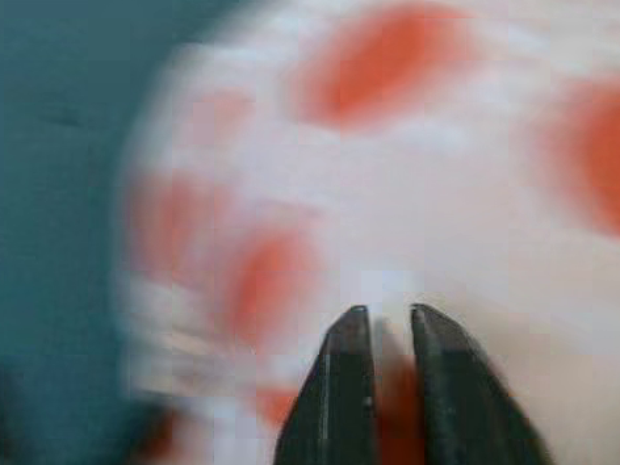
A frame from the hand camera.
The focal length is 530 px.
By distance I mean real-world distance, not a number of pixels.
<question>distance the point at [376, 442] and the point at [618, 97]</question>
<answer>The straight-line distance between the point at [376, 442] and the point at [618, 97] is 0.093 m.</answer>
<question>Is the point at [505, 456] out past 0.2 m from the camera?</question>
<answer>No.</answer>
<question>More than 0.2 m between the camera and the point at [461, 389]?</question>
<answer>No.</answer>
